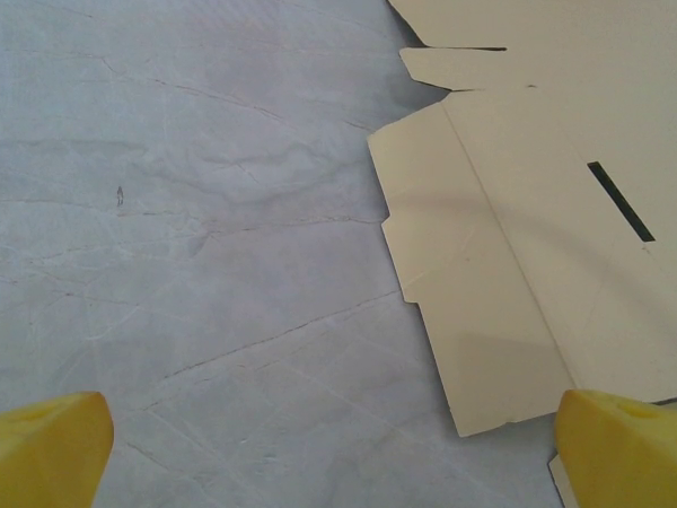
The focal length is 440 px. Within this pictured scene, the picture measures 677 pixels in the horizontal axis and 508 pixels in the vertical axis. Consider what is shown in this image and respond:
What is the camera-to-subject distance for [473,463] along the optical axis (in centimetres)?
13.7

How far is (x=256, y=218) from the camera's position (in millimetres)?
182

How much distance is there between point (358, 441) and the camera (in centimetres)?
13.7

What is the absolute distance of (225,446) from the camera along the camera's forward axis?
13.1 centimetres

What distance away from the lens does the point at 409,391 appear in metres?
0.15

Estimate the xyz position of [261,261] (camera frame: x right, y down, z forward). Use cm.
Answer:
(-3.0, 0.3, 17.0)

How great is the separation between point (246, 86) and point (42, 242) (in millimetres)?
127

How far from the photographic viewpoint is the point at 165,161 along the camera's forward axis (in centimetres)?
19.4

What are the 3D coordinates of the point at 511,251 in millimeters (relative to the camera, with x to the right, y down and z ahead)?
(61, -1, 158)

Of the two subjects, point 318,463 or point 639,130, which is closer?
point 318,463

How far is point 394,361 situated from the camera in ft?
0.50

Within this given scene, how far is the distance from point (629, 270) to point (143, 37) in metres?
0.27

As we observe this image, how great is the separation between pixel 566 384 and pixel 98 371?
0.14 metres

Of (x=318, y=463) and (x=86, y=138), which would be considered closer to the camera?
(x=318, y=463)

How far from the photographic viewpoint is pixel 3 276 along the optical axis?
0.15 metres

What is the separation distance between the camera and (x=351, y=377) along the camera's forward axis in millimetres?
148

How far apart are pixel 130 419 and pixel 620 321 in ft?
0.50

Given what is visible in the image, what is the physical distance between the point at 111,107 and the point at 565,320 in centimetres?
21.5

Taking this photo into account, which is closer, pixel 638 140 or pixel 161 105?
pixel 638 140

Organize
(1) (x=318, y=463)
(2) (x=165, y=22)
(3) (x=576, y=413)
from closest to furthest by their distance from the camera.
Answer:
(3) (x=576, y=413) → (1) (x=318, y=463) → (2) (x=165, y=22)

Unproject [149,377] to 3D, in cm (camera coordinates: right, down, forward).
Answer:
(-6.0, 3.9, 13.9)

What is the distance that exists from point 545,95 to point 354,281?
0.414 ft

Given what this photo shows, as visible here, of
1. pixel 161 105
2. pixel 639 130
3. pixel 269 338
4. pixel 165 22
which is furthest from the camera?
pixel 165 22
